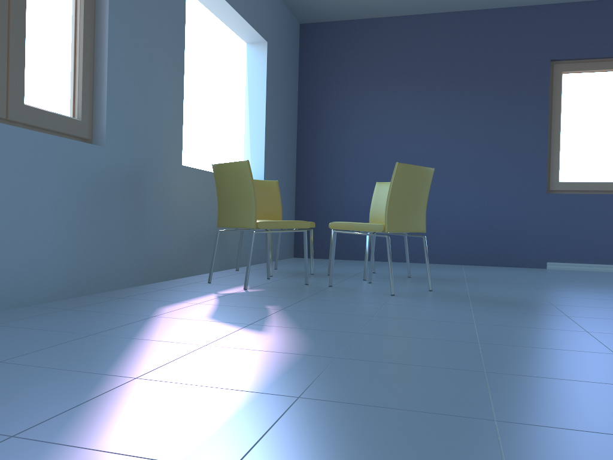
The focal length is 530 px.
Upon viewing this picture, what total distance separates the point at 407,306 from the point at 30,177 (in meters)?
1.69

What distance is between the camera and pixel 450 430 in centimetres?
95

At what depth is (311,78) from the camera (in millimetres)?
5637

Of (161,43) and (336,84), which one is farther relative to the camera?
(336,84)

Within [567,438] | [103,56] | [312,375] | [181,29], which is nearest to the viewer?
[567,438]

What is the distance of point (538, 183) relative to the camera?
504cm

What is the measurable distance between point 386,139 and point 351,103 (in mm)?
534

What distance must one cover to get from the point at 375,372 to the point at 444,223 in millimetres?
4161

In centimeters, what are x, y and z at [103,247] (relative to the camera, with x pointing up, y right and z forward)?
(-9, -100, 261)

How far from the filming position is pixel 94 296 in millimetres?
2485

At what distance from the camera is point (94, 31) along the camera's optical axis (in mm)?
2612

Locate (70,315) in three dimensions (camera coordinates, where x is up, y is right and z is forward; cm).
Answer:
(-32, -88, 198)

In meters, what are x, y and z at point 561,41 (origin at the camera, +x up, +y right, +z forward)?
(1.77, 2.40, 4.98)

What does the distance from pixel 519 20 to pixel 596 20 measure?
2.18 ft

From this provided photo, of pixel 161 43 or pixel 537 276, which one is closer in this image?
pixel 161 43

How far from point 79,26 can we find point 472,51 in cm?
389

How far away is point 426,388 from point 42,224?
1.75 metres

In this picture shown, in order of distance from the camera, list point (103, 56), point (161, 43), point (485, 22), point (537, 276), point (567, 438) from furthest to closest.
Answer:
point (485, 22)
point (537, 276)
point (161, 43)
point (103, 56)
point (567, 438)

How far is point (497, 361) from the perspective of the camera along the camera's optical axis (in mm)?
1456

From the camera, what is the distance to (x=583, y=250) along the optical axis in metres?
4.94

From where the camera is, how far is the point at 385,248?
5.43 meters

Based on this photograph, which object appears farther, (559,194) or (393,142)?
(393,142)

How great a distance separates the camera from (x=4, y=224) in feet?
6.66
